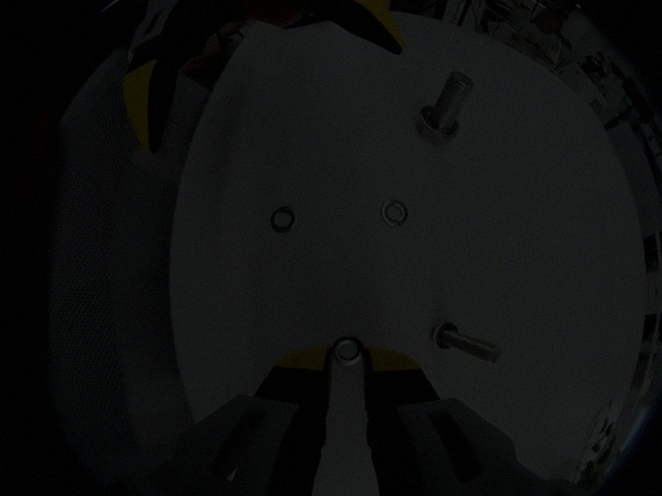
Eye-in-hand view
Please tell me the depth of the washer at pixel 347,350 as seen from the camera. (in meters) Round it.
0.13 m
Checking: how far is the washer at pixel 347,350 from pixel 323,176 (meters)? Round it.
0.12 m
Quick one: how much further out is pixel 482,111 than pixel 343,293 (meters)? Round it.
0.03 m
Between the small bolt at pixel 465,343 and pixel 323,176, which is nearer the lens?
the small bolt at pixel 465,343
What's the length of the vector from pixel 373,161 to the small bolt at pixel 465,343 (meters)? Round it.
0.14 m
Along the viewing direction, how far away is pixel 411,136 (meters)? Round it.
0.16 m
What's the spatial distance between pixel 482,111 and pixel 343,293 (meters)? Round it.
0.25 m
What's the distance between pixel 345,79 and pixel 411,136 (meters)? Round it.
0.10 m
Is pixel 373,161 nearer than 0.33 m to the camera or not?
yes
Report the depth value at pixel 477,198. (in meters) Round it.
0.15 m
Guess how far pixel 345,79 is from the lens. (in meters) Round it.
0.18 m
